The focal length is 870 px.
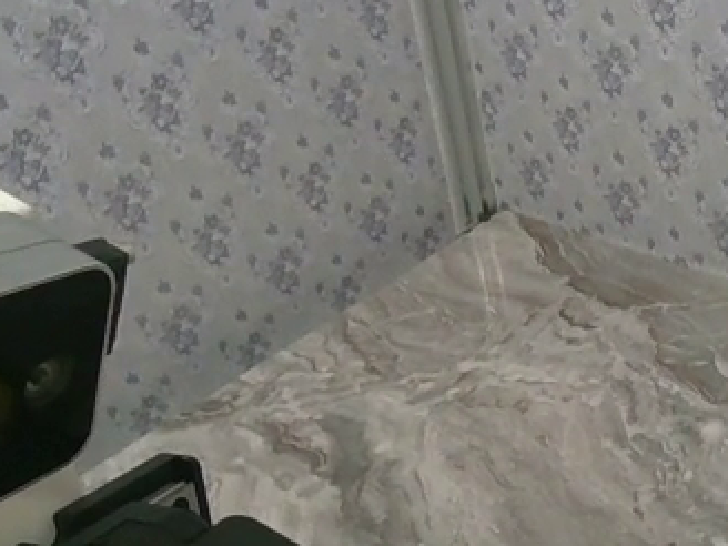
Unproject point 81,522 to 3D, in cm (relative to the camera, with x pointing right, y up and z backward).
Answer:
(-5.8, -5.2, -18.4)

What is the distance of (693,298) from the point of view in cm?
71.3

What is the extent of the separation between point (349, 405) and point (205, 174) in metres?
0.244

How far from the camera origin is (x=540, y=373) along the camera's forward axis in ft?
2.223

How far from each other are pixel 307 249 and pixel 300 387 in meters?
0.178

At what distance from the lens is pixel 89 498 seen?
18.9 centimetres

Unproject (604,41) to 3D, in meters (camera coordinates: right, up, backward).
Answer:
(0.210, 0.202, -0.745)

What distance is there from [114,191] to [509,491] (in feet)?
1.329

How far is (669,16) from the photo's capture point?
68.1 centimetres

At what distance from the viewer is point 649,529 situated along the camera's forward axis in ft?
1.700

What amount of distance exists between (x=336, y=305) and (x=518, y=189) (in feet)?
0.760

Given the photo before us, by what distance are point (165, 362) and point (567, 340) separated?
365 mm

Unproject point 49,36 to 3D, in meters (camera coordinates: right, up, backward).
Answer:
(-0.231, 0.175, -0.681)

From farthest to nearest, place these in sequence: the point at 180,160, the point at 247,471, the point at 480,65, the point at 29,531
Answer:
the point at 480,65 > the point at 180,160 > the point at 247,471 > the point at 29,531

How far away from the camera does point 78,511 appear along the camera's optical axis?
7.25 inches

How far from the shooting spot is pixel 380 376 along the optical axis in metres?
0.727

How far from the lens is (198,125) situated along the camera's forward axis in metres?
0.771

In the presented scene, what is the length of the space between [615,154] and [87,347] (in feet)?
2.339

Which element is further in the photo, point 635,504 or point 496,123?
point 496,123

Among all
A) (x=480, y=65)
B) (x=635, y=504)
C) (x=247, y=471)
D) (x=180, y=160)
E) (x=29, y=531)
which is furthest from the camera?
(x=480, y=65)

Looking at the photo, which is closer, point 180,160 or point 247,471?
point 247,471

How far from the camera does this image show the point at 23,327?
13.6cm
